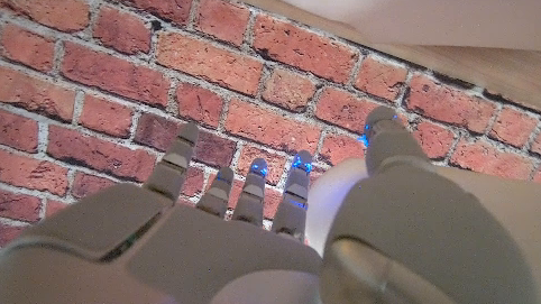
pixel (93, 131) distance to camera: 454 mm
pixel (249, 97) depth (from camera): 456 mm
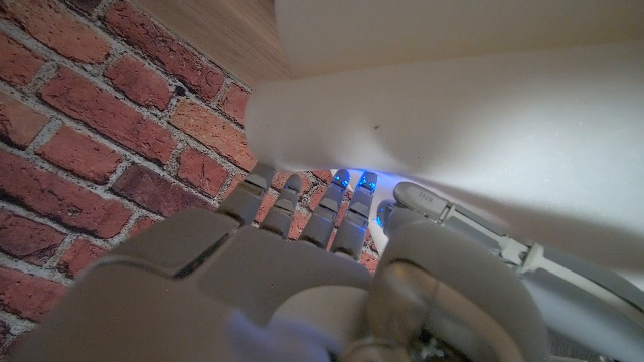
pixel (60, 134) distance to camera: 301 mm
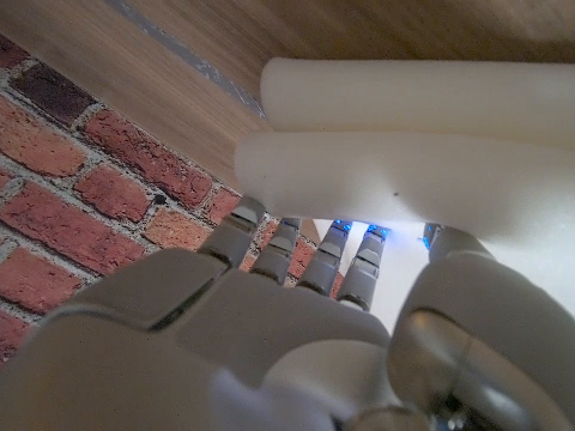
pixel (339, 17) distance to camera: 114 mm
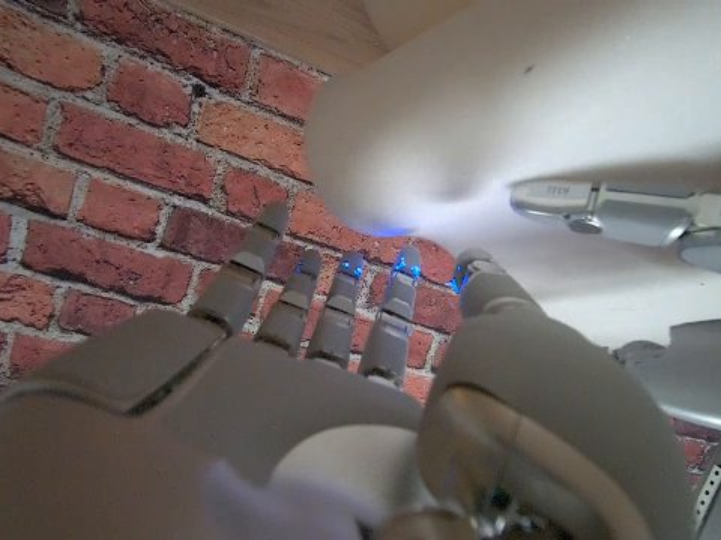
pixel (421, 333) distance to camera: 542 mm
